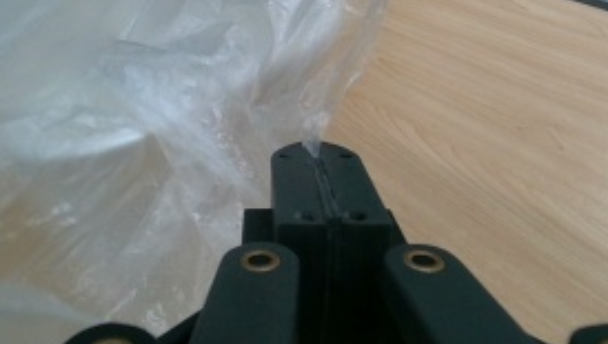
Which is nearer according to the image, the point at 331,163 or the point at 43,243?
the point at 331,163

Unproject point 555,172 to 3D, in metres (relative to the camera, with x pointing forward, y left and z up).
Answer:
(0.326, -0.163, 0.000)

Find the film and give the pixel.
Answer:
[78, 78]

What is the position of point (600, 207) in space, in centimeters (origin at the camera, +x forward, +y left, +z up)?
(30.7, -18.0, -2.1)

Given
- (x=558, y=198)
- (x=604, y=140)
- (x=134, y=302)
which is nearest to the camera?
(x=134, y=302)

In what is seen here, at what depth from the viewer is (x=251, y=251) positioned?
74mm

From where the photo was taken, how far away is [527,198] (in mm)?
310

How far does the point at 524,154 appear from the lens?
337 mm

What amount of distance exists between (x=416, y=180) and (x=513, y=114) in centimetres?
10.6

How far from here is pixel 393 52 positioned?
419 millimetres

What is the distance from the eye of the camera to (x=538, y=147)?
0.342 metres

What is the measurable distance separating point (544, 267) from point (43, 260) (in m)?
0.281

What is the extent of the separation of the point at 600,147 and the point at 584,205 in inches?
2.38

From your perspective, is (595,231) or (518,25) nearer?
(595,231)

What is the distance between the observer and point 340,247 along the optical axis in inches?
3.15

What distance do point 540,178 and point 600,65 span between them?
0.158m

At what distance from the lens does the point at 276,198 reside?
0.088 metres

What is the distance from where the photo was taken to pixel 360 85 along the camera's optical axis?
0.386m
